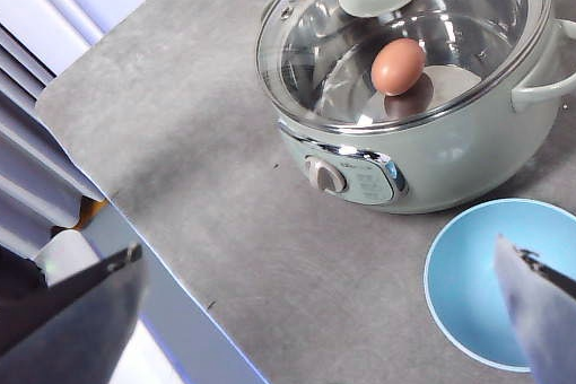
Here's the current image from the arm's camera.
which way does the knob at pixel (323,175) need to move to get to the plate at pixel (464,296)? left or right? right
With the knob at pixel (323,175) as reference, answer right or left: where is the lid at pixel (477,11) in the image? right
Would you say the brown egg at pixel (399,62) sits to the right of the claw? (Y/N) Y
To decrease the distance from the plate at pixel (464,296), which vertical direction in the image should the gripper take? down
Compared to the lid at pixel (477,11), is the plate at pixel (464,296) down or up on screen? down
